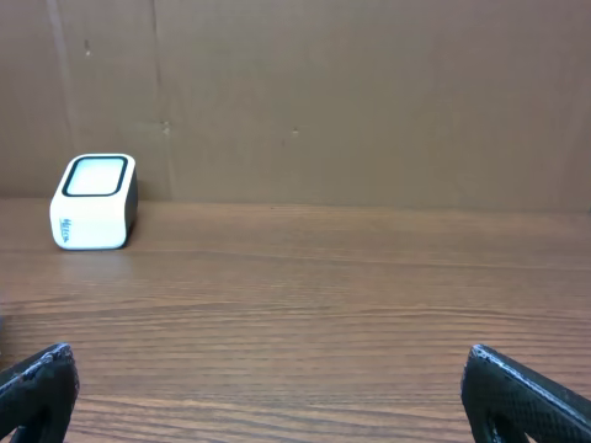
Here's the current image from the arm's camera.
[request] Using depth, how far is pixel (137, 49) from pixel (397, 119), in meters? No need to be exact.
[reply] 0.38 m.
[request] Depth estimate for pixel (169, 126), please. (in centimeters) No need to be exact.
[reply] 58 cm.
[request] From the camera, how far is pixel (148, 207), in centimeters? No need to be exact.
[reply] 61 cm.
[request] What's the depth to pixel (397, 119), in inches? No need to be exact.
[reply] 23 in.
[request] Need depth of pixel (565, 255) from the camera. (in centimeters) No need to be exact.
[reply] 53 cm.
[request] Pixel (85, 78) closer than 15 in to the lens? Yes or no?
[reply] No.
